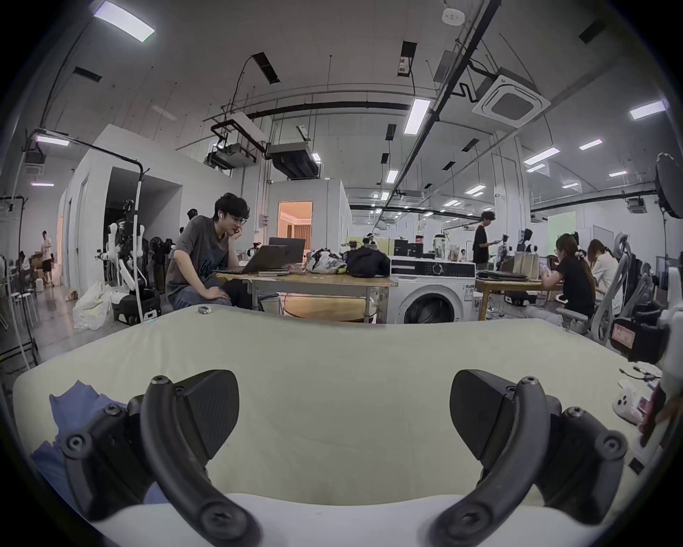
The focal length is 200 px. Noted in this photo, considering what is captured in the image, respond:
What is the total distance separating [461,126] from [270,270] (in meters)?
7.201

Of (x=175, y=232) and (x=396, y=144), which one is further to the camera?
(x=396, y=144)

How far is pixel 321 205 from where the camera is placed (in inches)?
232.77

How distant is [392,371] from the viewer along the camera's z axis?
489 millimetres

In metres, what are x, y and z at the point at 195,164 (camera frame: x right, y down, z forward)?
(-3.522, -2.638, 3.583)

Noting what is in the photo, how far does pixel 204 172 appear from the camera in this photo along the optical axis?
3921 mm

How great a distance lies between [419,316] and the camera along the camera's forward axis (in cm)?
121.0

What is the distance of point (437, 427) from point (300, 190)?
21.137 feet

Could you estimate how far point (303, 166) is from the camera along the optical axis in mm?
4973

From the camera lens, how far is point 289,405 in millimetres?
341

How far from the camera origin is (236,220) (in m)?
1.198

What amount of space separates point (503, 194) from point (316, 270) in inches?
264.15

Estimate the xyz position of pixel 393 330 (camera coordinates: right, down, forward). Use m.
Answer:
(0.216, 0.233, 0.799)

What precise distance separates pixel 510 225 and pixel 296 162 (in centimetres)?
641.6

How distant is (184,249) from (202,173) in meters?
4.571

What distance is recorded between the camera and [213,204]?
446.2 centimetres

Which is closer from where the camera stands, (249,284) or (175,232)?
(249,284)

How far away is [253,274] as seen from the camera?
40.53 inches

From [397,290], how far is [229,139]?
5638mm

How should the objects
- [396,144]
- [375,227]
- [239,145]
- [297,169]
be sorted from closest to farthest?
[239,145]
[297,169]
[396,144]
[375,227]

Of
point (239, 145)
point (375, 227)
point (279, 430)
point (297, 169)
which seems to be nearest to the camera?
point (279, 430)

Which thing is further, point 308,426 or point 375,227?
point 375,227

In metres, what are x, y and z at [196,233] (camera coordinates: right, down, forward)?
(-0.897, -0.254, 1.031)
